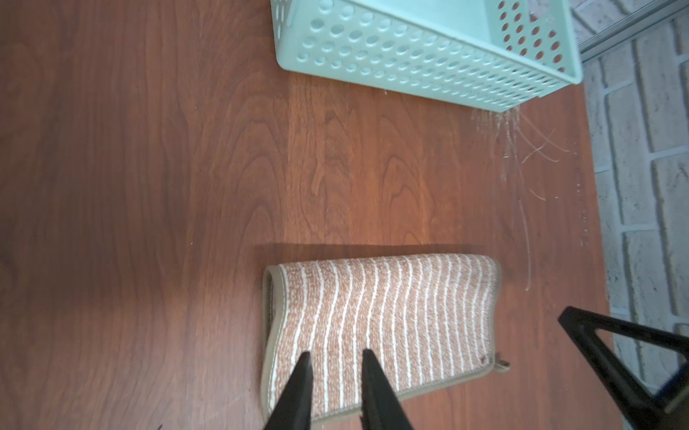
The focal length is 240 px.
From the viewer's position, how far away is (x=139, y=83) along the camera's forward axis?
15.9 centimetres

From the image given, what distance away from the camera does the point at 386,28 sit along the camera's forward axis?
165 mm

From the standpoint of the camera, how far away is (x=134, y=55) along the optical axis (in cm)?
15.9

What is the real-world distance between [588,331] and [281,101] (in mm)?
298

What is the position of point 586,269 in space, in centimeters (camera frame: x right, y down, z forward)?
(40.0, 7.4, 39.0)

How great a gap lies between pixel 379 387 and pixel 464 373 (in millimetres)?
226

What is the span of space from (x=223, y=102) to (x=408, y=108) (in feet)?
0.589

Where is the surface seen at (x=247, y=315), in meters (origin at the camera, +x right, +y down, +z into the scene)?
(-0.066, 0.064, 0.173)

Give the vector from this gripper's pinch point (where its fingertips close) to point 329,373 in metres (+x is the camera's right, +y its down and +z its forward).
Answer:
(-0.008, 0.060, 0.090)

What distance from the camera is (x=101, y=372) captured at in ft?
0.450

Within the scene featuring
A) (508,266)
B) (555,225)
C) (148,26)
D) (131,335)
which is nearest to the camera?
(131,335)

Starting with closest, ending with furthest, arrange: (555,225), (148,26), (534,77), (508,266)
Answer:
(148,26) < (534,77) < (508,266) < (555,225)

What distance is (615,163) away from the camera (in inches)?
18.51

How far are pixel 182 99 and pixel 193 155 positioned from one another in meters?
0.038

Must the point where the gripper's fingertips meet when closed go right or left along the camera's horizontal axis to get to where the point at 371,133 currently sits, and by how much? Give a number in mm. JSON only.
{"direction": "right", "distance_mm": 31}

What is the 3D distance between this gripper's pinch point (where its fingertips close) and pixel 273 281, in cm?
9.1

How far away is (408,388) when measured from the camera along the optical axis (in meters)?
0.212

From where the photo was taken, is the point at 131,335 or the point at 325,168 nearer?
the point at 131,335

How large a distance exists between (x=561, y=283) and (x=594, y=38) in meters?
0.499

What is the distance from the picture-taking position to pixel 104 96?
0.493 feet

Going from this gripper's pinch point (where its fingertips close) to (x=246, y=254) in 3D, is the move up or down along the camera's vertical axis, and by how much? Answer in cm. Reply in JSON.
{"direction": "up", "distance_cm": 2.7}

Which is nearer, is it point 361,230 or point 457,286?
point 361,230

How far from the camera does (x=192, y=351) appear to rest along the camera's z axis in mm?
156

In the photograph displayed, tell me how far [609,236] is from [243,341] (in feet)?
2.279

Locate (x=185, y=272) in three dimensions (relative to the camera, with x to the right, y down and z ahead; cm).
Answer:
(-10.2, 3.2, 15.9)

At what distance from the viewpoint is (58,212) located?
0.136 m

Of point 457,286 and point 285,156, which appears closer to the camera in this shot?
point 285,156
